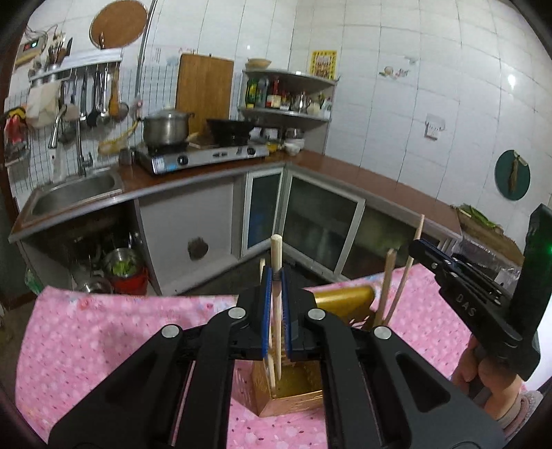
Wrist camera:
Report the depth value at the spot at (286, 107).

1.49 m

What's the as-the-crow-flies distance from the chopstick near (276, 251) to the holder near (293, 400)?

0.14 m

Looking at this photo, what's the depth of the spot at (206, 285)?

1.22 m

